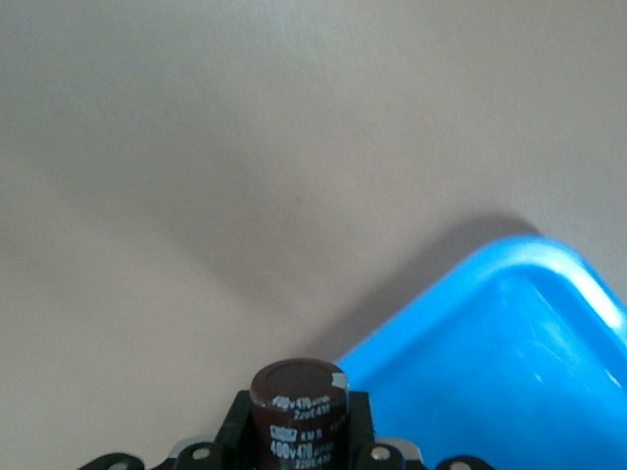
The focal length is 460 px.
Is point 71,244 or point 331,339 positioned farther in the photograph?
point 71,244

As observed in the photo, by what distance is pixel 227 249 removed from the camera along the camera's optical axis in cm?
26.9

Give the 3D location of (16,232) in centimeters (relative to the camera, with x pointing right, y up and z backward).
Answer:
(-18.7, 0.1, -29.5)

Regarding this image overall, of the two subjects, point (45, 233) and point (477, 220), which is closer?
point (477, 220)

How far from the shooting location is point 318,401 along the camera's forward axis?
124 millimetres

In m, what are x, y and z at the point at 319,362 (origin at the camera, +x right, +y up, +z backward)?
(0.002, -0.042, -0.148)

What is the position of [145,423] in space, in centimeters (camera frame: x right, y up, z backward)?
(-10.9, -12.3, -29.7)

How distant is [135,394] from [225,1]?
9.45 inches

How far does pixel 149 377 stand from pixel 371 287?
0.154 m

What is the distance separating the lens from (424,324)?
22.0 cm

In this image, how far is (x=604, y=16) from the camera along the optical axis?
0.217m

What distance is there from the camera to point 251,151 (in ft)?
0.848

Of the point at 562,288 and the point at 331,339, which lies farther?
the point at 331,339

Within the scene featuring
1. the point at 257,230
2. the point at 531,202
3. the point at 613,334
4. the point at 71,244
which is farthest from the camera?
the point at 71,244

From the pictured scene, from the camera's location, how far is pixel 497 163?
234mm

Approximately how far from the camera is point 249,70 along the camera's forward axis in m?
0.253

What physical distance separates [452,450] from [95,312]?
0.233m

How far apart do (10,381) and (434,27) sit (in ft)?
1.128

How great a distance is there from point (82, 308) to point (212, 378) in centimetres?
9.4

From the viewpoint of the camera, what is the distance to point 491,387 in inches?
9.71

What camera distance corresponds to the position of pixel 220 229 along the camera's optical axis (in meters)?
0.268

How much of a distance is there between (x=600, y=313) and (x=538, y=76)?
0.386 ft

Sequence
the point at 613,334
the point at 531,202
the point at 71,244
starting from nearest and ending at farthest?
the point at 613,334 < the point at 531,202 < the point at 71,244
